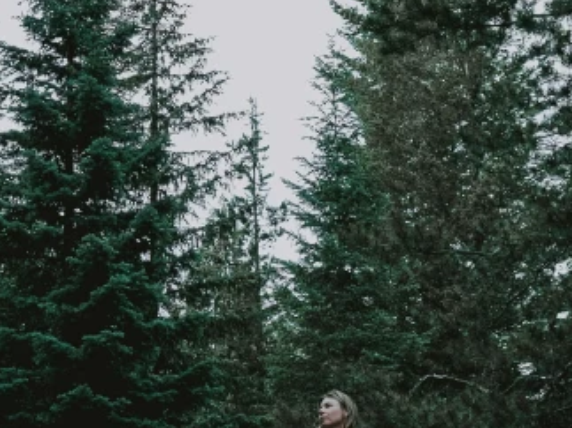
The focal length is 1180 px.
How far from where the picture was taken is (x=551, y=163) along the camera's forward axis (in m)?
9.83

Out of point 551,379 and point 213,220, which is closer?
point 551,379

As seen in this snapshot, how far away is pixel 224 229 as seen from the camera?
73.1 feet

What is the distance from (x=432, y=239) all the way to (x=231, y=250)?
1607 centimetres

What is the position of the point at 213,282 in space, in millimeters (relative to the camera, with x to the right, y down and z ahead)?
(-1266, 1203, 20974)

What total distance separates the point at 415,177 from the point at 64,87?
317 inches

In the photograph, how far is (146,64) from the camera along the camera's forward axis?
91.3 ft

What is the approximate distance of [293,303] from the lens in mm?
24546

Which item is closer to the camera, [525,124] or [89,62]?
[525,124]

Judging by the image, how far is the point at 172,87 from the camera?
2844cm

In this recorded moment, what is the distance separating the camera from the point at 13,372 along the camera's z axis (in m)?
17.9

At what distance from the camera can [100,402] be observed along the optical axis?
17.7 metres

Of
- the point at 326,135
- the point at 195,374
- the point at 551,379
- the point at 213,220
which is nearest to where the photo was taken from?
the point at 551,379

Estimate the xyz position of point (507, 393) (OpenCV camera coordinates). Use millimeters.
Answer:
(2206, 1792, 11629)

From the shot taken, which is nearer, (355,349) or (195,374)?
(195,374)

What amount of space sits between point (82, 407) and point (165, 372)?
7.95 ft

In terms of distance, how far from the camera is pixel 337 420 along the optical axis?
20.5 ft

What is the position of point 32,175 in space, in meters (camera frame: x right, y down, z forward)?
(-4.05, -0.61, 19.42)

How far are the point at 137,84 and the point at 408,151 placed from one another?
5.96 metres

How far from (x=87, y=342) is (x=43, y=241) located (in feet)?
7.82

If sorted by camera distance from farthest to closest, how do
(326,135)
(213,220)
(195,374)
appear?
1. (326,135)
2. (213,220)
3. (195,374)

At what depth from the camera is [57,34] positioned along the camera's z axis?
20.3 m

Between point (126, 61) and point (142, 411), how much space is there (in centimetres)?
718
